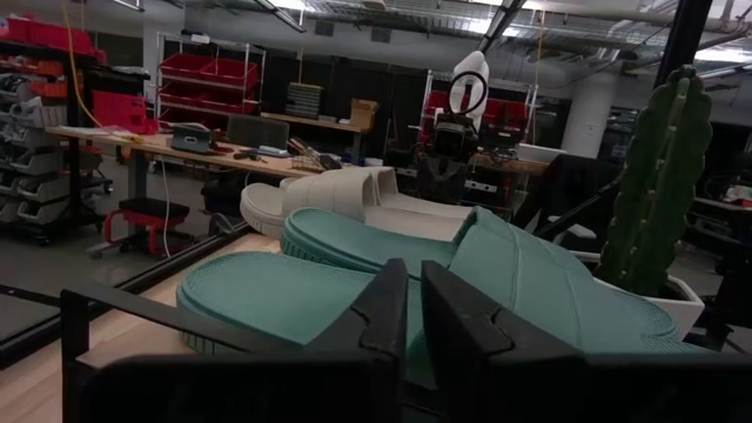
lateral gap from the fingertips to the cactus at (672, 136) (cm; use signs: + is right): 28.7
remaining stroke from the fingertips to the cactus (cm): 29.1
